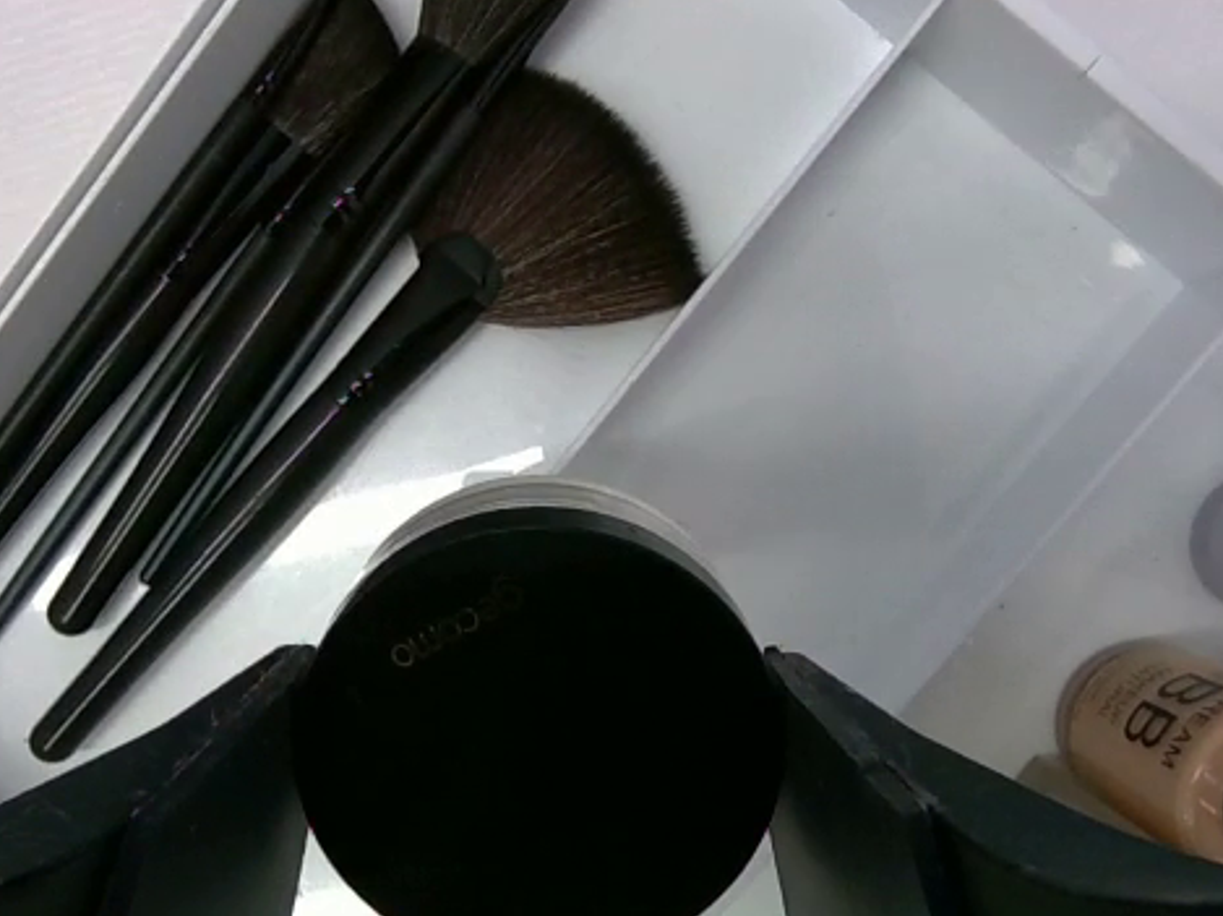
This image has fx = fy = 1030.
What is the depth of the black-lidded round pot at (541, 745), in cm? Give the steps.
Real size ≈ 5.9 cm
Edge pixels: (335, 624), (760, 836)
Size in the image = √((760 − 335)² + (836 − 624)²) = 475 px
Distance = focal length × real size ÷ size in the image = 1030 × 5.9 ÷ 475 = 12.8 cm
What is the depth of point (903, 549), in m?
0.223
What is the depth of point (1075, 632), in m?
0.223
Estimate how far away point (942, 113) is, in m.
0.213
